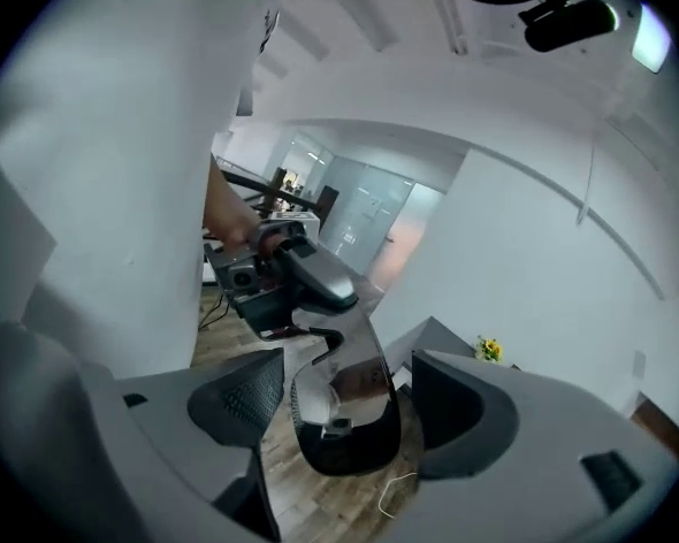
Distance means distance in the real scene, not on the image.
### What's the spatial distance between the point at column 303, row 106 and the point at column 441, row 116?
~7.1 feet

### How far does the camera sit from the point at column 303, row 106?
About 6.8 feet from the camera.

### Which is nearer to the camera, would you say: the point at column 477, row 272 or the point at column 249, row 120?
The nearer one is the point at column 477, row 272.

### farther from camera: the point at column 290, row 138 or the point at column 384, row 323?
I'd go with the point at column 290, row 138.

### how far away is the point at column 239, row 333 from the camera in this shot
Approximately 3.9 feet.

